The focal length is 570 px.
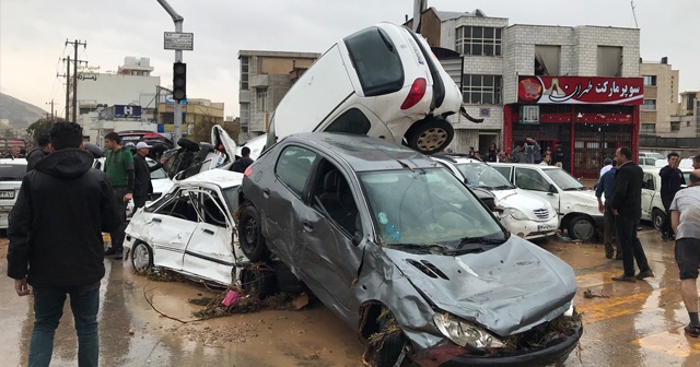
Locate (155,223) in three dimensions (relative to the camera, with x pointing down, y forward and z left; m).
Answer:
(0.54, 7.59, 2.61)

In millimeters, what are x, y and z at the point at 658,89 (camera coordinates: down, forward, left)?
(-10588, 63250, -34578)

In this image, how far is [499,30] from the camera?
34.0 meters

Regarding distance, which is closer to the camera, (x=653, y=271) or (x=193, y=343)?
(x=193, y=343)

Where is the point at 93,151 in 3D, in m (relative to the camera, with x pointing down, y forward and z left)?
(-0.54, 9.53, 4.33)

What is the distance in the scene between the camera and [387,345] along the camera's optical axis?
4.05 metres

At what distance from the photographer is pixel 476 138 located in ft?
111

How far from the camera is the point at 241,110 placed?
53188mm

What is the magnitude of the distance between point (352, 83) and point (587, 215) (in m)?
6.56

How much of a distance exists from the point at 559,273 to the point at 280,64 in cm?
4995

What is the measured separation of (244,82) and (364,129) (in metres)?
47.1

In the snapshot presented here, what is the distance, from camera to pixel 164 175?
44.2 ft

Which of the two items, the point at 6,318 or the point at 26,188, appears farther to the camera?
the point at 6,318

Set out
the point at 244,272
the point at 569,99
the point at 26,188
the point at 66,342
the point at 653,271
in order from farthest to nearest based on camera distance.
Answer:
the point at 569,99
the point at 653,271
the point at 244,272
the point at 66,342
the point at 26,188

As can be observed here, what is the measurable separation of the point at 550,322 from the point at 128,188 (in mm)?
6850

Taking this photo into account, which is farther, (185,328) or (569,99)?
(569,99)

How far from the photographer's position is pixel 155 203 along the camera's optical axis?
7.88 meters

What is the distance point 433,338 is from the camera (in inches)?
147

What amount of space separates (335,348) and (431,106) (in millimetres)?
3126

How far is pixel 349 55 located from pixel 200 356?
3.95 m

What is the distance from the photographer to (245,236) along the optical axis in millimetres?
6223

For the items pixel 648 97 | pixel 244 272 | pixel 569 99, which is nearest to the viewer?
pixel 244 272

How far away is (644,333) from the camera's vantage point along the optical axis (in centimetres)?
575
